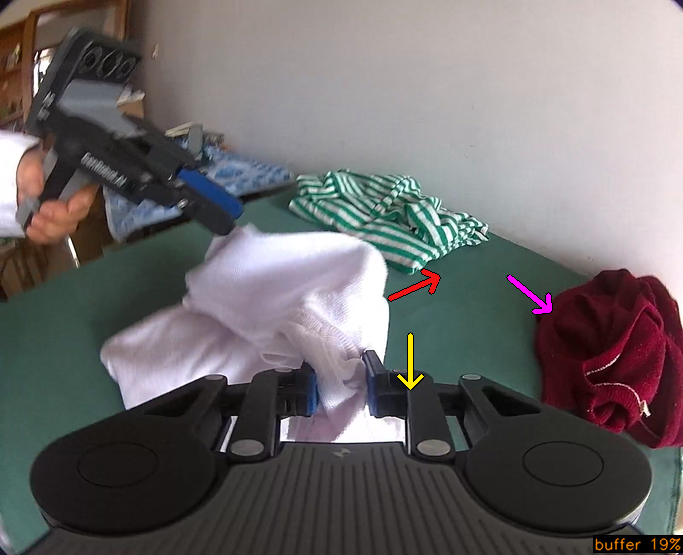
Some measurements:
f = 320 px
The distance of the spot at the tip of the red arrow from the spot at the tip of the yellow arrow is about 354 millimeters.
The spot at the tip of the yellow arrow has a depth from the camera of 84 millimeters.
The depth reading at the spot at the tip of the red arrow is 419 millimeters.
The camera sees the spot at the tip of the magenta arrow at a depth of 351 millimeters.
